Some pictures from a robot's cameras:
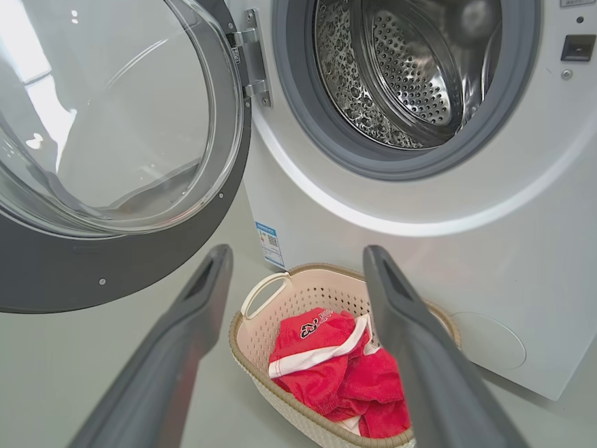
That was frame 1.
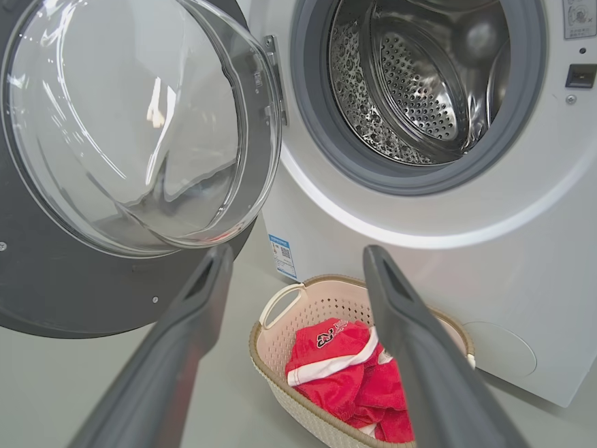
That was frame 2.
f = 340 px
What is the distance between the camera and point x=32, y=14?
~26.3 cm.
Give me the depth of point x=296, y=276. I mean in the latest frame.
~79.1 cm.
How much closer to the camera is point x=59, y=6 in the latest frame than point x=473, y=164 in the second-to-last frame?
12.9 cm.
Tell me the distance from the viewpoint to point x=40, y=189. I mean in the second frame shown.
~28.1 cm.
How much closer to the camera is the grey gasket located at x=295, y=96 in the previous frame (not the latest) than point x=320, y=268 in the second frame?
19.6 cm.
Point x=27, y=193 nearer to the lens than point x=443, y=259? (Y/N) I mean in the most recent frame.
Y.
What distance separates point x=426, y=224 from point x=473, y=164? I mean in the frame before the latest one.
~10.6 cm.
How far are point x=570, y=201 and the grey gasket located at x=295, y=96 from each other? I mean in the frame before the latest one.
~36.5 cm.
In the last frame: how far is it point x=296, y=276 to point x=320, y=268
~10.5 cm.
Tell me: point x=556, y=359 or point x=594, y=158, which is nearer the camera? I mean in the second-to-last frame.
Point x=594, y=158.
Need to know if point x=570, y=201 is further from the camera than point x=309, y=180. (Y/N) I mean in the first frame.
N.
